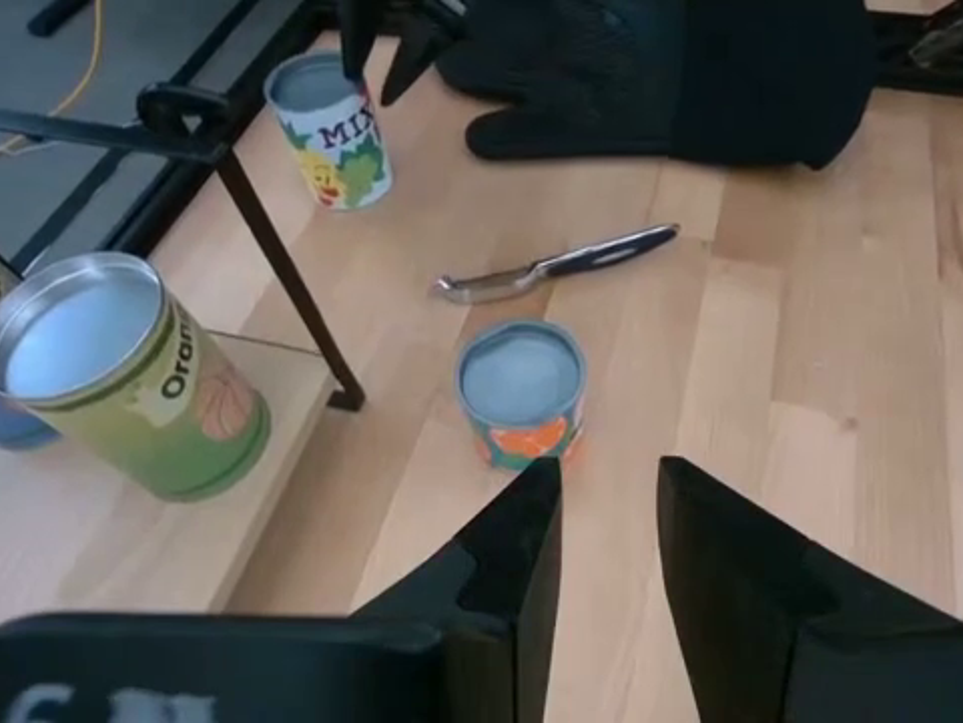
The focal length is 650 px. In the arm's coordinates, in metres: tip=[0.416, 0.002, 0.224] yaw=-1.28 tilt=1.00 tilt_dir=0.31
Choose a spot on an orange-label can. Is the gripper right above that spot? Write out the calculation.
Orange-label can: pixel (522, 394)
Going straight down, the gripper lands at: (582, 718)
Offset right in the picture ≈ -0.026 m
Offset up in the picture ≈ 0.132 m
Picture right, in the arm's axes = (cos(yaw), sin(yaw)) = (cos(-1.28), sin(-1.28)) = (0.287, -0.958)
Picture up, in the arm's axes = (-sin(yaw), cos(yaw)) = (0.958, 0.287)
Move = offset right * picture right + offset up * picture up = -0.026 * (0.287, -0.958) + 0.132 * (0.958, 0.287) = (0.119, 0.063) m
Target = tip + move = (0.416, 0.002) + (0.119, 0.063) = (0.535, 0.065) m
Distance to move = sqrt(0.119^2 + 0.063^2) = 0.135 m
Lined up (within 0.02 m)? 0.135 >= 0.02, so no
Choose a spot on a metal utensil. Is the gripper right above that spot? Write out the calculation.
Metal utensil: pixel (560, 264)
Going straight down, the gripper lands at: (582, 718)
Offset right in the picture ≈ -0.006 m
Offset up in the picture ≈ 0.252 m
Picture right, in the arm's axes = (cos(yaw), sin(yaw)) = (cos(-1.28), sin(-1.28)) = (0.287, -0.958)
Picture up, in the arm's axes = (-sin(yaw), cos(yaw)) = (0.958, 0.287)
Move = offset right * picture right + offset up * picture up = -0.006 * (0.287, -0.958) + 0.252 * (0.958, 0.287) = (0.240, 0.078) m
Target = tip + move = (0.416, 0.002) + (0.240, 0.078) = (0.656, 0.080) m
Distance to move = sqrt(0.240^2 + 0.078^2) = 0.252 m
Lined up (within 0.02 m)? 0.252 >= 0.02, so no
